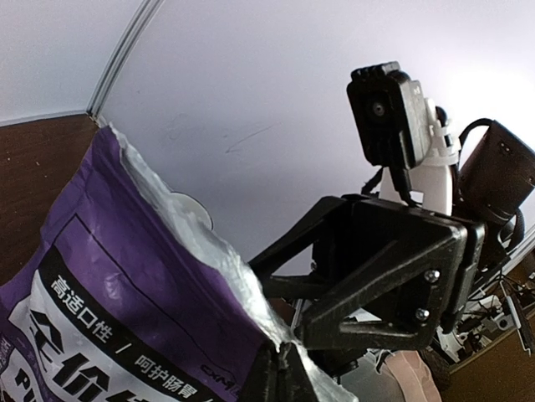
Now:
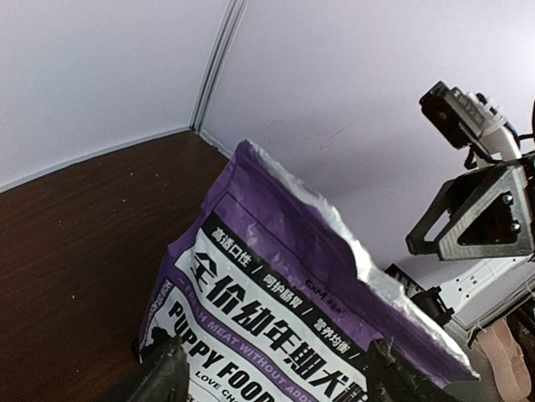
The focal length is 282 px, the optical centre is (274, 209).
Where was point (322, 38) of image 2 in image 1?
[251, 28]
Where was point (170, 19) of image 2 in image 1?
out of view
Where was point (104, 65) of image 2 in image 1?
[0, 20]
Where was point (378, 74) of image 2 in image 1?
[306, 77]
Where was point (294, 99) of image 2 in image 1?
[206, 92]
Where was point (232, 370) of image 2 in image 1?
out of view
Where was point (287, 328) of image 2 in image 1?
out of view
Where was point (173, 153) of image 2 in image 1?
[61, 139]
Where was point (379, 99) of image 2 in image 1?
[303, 104]
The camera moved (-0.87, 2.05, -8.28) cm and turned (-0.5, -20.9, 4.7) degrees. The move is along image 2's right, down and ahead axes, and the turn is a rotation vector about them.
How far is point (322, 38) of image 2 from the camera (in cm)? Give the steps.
Match in image 1: (251, 28)
Lens distortion: too large to triangulate
Depth ≈ 56.1 cm
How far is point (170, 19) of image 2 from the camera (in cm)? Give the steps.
Match in image 1: out of view, so can't triangulate
Depth ≈ 51.1 cm
